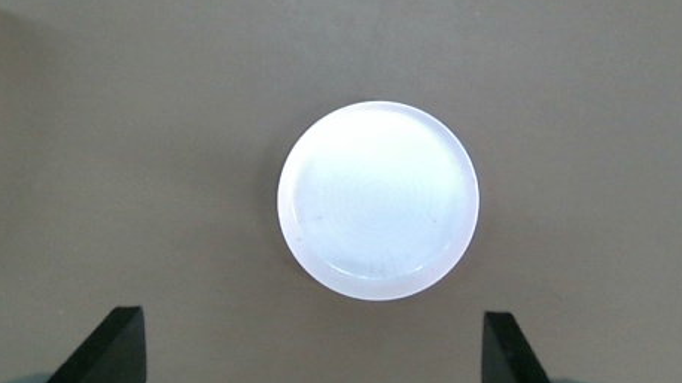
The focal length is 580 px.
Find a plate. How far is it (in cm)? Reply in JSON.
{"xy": [377, 194], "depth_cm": 54.1}
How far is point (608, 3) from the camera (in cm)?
53.9
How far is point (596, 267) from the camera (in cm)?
55.2
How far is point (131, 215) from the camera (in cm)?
55.0
